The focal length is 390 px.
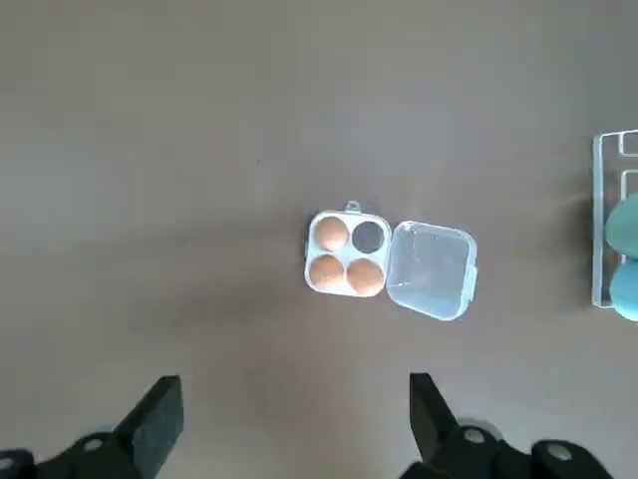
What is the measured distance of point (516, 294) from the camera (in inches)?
20.03

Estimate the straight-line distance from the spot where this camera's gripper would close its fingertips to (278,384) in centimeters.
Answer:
40.1

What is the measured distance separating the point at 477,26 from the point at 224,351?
1.702 feet

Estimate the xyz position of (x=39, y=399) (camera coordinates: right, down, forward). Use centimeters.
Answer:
(-39.2, 22.1, 53.4)

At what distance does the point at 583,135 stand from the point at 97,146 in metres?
0.608

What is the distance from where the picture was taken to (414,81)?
0.468m

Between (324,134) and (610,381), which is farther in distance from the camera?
(610,381)

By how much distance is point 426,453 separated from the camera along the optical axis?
122mm

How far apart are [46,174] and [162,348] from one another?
27.0 cm

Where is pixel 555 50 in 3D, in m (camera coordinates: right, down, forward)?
(0.283, -0.230, 0.461)

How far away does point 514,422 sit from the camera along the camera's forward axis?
1.757ft

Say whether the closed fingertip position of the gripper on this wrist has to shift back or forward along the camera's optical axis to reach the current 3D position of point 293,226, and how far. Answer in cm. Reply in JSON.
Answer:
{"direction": "forward", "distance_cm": 34.2}

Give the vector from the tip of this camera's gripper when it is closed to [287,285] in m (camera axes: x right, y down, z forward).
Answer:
(-0.034, 0.004, 0.353)

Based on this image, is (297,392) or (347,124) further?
(297,392)

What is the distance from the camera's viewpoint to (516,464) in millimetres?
93

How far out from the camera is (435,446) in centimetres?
10.8

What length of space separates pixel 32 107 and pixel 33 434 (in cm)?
44.6

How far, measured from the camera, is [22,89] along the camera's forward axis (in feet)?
1.540

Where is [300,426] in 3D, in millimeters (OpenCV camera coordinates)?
(-28, 258, 536)

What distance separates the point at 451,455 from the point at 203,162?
457mm

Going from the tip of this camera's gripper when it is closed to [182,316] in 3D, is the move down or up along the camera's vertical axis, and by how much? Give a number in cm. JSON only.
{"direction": "down", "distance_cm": 4.6}

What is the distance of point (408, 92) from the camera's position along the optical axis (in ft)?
1.544

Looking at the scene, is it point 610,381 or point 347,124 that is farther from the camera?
point 610,381

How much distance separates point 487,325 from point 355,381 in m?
0.194

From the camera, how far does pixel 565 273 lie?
50.5 cm
